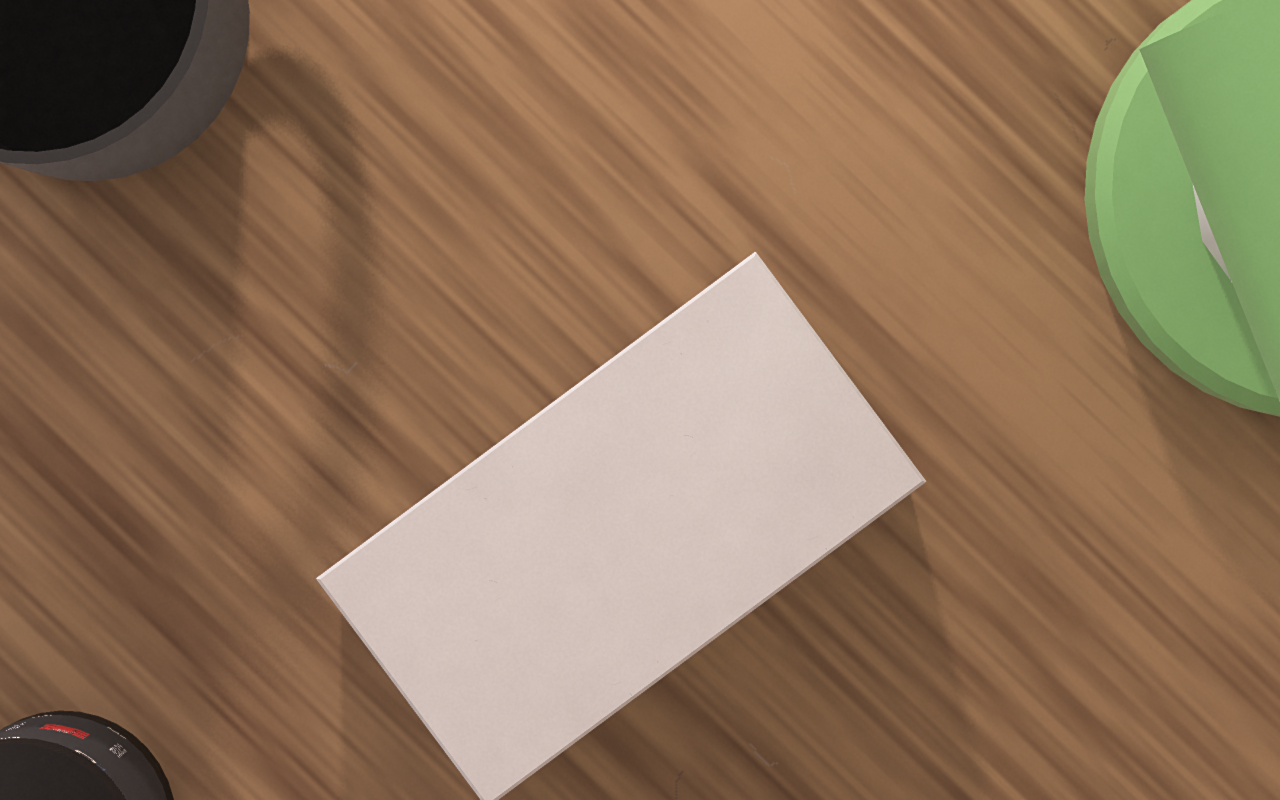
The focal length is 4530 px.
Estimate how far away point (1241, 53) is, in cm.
102.5
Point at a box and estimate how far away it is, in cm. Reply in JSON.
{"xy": [621, 529], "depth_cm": 111.5}
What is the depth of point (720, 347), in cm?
111.4
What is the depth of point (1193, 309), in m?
1.170
